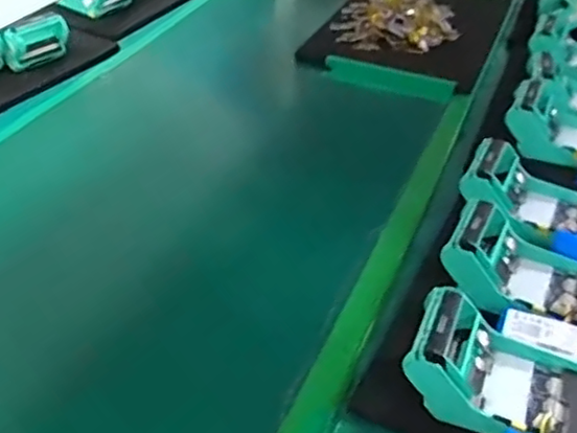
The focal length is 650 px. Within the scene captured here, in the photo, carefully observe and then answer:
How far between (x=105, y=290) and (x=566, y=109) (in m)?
0.619

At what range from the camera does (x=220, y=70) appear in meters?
1.114

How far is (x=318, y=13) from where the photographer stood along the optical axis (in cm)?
138.1

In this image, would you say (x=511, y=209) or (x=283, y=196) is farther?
(x=283, y=196)

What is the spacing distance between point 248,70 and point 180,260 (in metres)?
0.463

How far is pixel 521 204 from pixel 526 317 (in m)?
0.178

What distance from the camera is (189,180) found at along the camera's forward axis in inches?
32.00

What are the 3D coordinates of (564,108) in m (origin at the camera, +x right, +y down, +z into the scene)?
(0.335, -0.131, 0.770)

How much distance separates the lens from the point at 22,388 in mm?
844

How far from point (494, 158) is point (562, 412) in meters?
0.250

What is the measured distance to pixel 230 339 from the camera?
82.9 cm

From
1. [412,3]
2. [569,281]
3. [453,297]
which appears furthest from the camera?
[412,3]

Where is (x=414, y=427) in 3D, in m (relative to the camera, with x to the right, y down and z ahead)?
(0.093, 0.155, 0.485)

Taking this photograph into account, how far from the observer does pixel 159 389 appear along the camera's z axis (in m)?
0.851

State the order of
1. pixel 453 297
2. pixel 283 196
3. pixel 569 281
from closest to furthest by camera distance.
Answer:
1. pixel 453 297
2. pixel 569 281
3. pixel 283 196

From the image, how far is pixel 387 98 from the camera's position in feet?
2.795

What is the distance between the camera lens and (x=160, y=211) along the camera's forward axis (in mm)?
831

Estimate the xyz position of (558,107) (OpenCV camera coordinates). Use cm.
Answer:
(32.5, -13.1, 76.3)

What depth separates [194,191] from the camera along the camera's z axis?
31.85 inches

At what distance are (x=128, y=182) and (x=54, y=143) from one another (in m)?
0.103

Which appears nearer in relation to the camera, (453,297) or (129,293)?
(453,297)

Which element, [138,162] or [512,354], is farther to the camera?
[138,162]

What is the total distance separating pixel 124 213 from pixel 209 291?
0.481ft
